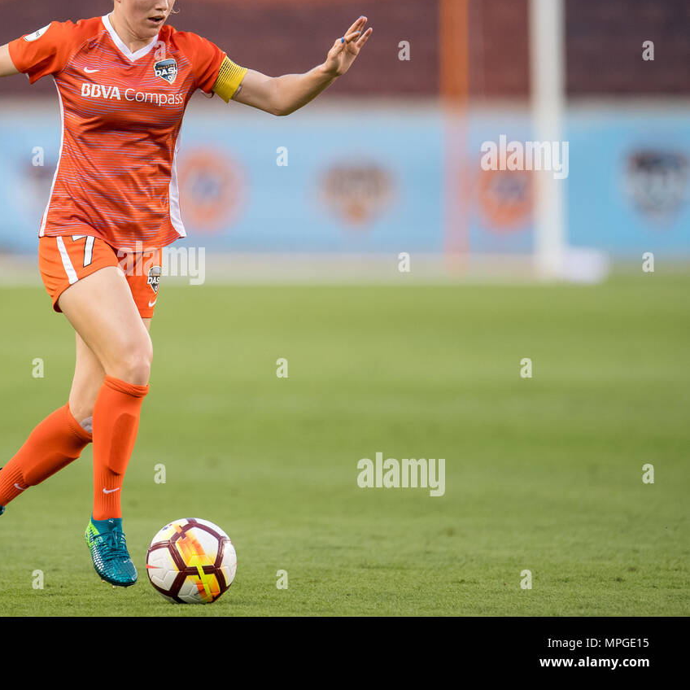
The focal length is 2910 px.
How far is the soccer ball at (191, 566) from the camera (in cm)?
948.4
